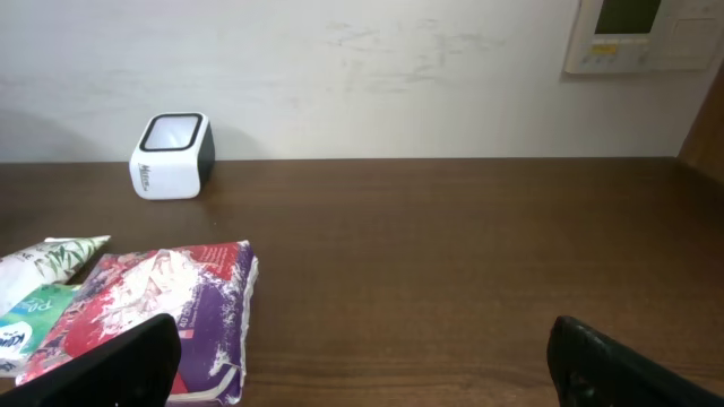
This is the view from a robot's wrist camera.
### What lateral offset separates the packet at (x=46, y=263) from the gripper's fingertips in cm? Positive means right.
-27.3

### What is the remaining forward travel for the fingers to reach the packet at (x=46, y=263) in cm?
19.1

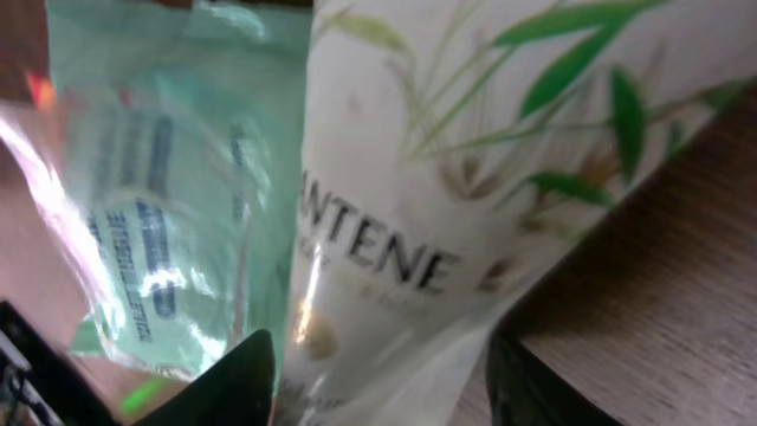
### What lateral offset separates the packet at (x=500, y=111) from the gripper's fingertips in cm? Positive means right.
2.1

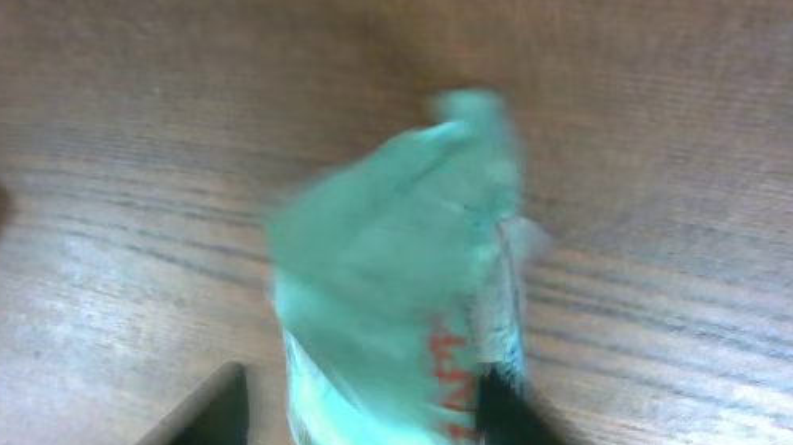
### What lateral offset separates the packet at (x=402, y=242) from the gripper's fingertips in cm? Positive means right.
1.2

